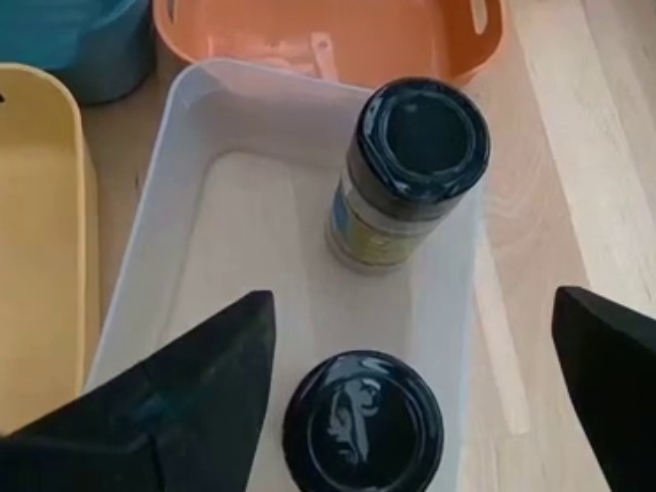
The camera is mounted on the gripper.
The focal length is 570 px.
Input: Should the hand be moved left or right to match up with the white tray at (232,207)?
Output: Left.
